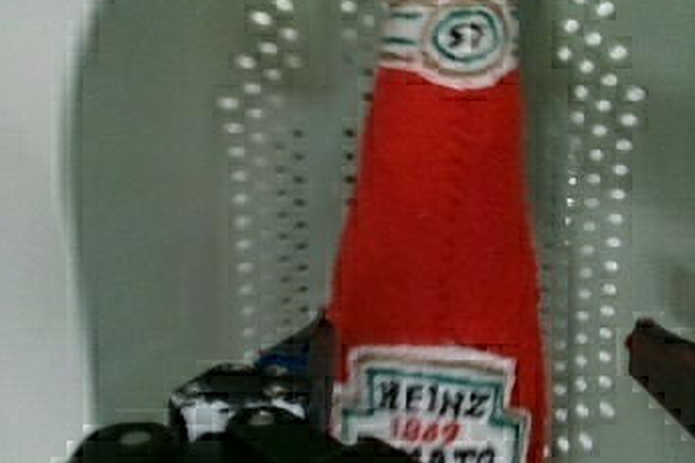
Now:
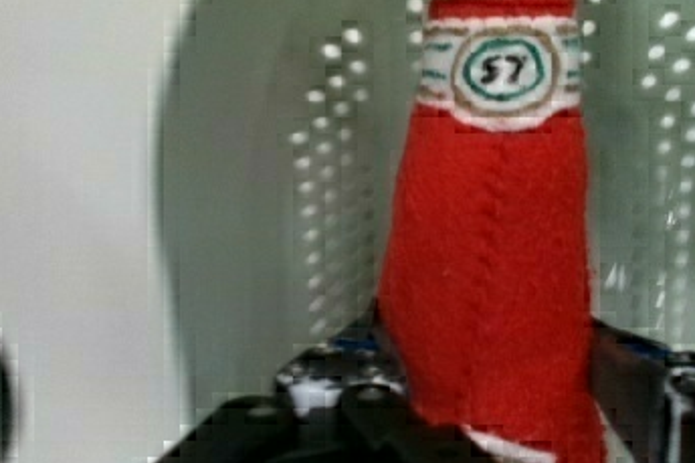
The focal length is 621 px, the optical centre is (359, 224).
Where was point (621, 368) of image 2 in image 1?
on the gripper
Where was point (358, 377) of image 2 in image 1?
on the gripper
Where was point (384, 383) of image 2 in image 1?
on the gripper
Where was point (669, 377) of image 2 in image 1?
on the gripper
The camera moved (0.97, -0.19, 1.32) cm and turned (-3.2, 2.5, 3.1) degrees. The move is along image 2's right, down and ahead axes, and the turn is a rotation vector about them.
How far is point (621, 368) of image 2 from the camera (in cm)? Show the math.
In image 1: it moves with the camera, so can't triangulate
Depth: about 13.6 cm
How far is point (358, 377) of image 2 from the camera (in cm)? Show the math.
In image 1: it moves with the camera, so can't triangulate
Depth: about 11.7 cm
